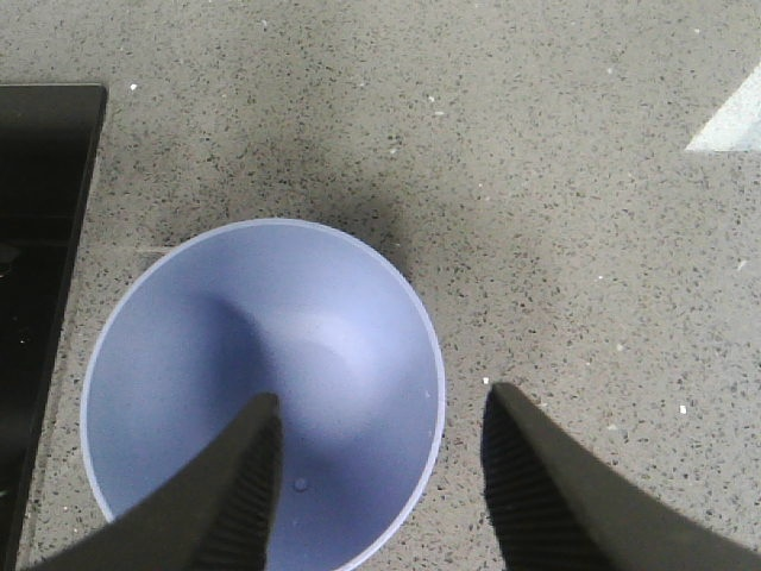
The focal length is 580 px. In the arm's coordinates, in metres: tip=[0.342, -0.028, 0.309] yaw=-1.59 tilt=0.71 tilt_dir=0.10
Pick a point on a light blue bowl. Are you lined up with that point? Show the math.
Light blue bowl: pixel (287, 308)
Going straight down, the gripper lands at: (418, 454)
Error right in the picture: about -0.065 m
Error up in the picture: about 0.075 m
Picture right, in the arm's axes = (cos(yaw), sin(yaw)) = (cos(-1.59), sin(-1.59)) = (-0.019, -1.000)
Picture up, in the arm's axes = (-sin(yaw), cos(yaw)) = (1.000, -0.019)
Move = error right * picture right + error up * picture up = -0.065 * (-0.019, -1.000) + 0.075 * (1.000, -0.019) = (0.076, 0.064) m
Target = tip + move = (0.342, -0.028) + (0.076, 0.064) = (0.418, 0.036) m
Length of the move = sqrt(0.076^2 + 0.064^2) = 0.099 m
Lined up (within 0.02 m)? 0.099 >= 0.02, so no
